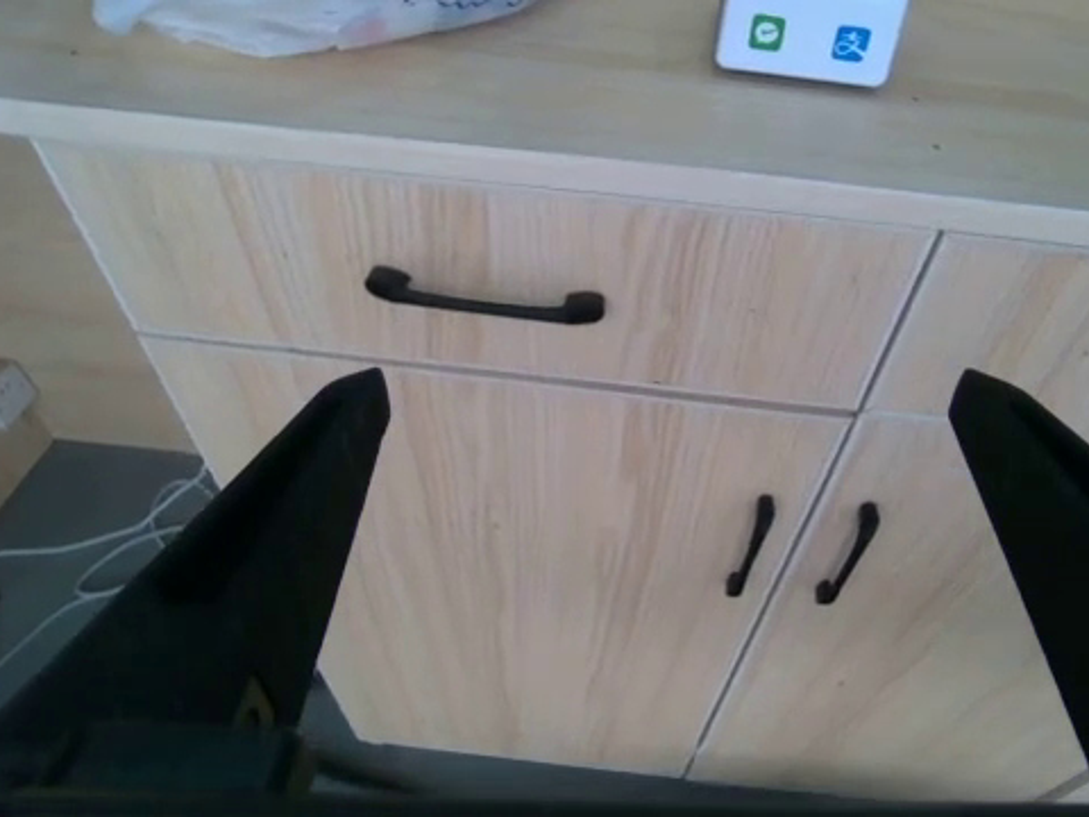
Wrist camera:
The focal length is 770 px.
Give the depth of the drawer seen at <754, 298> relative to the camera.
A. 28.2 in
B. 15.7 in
B. 15.7 in

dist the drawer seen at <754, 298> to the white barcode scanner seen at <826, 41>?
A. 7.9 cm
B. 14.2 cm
B. 14.2 cm

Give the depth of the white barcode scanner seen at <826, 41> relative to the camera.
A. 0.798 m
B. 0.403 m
B. 0.403 m

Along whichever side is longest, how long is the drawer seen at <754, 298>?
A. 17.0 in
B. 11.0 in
A. 17.0 in

